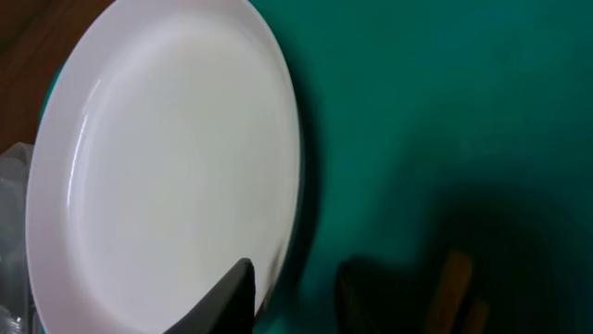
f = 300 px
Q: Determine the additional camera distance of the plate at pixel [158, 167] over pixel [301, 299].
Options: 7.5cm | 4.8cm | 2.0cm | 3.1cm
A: 4.8cm
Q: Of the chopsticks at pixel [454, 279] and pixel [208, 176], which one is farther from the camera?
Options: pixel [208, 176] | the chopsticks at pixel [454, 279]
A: pixel [208, 176]
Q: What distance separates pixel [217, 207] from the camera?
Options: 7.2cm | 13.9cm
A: 13.9cm
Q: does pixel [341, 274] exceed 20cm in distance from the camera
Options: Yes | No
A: No
